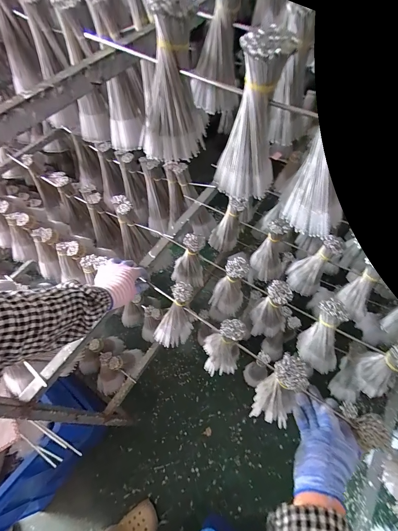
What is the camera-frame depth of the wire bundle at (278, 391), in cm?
49.2
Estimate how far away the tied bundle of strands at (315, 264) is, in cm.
62.4
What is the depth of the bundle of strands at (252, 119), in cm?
29.3
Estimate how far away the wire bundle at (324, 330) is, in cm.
55.8
